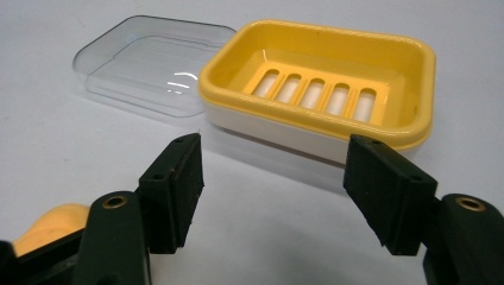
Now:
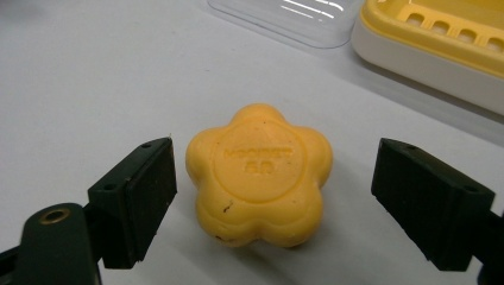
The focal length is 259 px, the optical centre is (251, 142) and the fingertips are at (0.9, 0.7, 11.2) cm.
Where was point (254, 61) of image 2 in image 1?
[115, 142]
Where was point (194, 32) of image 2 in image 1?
[63, 120]
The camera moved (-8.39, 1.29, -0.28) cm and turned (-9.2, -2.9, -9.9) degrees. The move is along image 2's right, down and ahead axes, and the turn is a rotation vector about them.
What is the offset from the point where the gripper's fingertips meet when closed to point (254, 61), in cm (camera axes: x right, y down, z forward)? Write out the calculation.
Same point in image 1: (115, 142)
Lens distortion: small
With the camera's turn undone = (115, 142) rotated by (9.2, 2.9, 9.9) degrees = (134, 78)
Shift in x = 134 - 254 = -120 px
Pixels from centre = 134 - 251 = -117 px
Depth = (focal length * move right - pixels from centre * move ahead) / shift = (259 * (-8.39) - (-117) * (-0.28)) / (-120) = (-2173.01 - 32.76) / (-120) = -2205.77 / (-120) = 18.4 cm
Right of the camera = (x - centre x) * depth / focal length = (254 - 251) * 18.4 / 259 = 0.2 cm
Down from the camera = (y - centre y) * depth / focal length = (61 - 142) * 18.4 / 259 = -5.8 cm
Offset = (right, down, depth) - fingertips = (0.2, -5.8, 18.4) - (0.9, 0.7, 11.2) = (-0.7, -6.5, 7.2) cm
Between the fingers? no
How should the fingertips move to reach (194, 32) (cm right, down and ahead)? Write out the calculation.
Same point in image 1: (63, 120)
Lens distortion: small
With the camera's turn undone = (63, 120) rotated by (9.2, 2.9, 9.9) degrees = (86, 47)
Shift in x = 86 - 194 = -108 px
Pixels from centre = 86 - 251 = -165 px
Depth = (focal length * move right - pixels from centre * move ahead) / shift = (259 * (-8.39) - (-165) * (-0.28)) / (-108) = (-2173.01 - 46.2) / (-108) = -2219.21 / (-108) = 20.5 cm
Right of the camera = (x - centre x) * depth / focal length = (194 - 251) * 20.5 / 259 = -4.5 cm
Down from the camera = (y - centre y) * depth / focal length = (32 - 142) * 20.5 / 259 = -8.7 cm
Offset = (right, down, depth) - fingertips = (-4.5, -8.7, 20.5) - (0.9, 0.7, 11.2) = (-5.4, -9.4, 9.3) cm
Between the fingers? no
